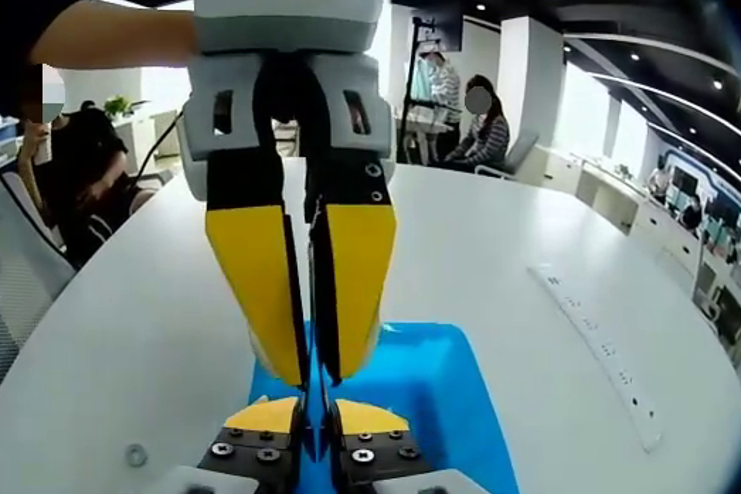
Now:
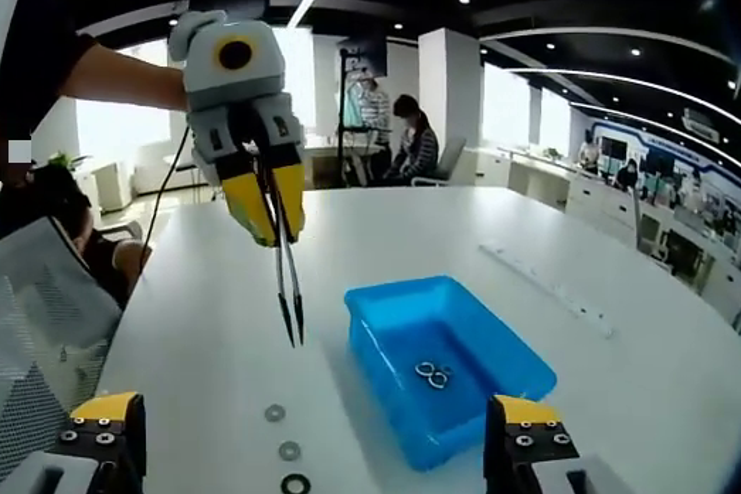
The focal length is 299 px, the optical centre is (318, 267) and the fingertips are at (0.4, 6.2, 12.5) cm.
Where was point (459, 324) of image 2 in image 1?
[447, 401]
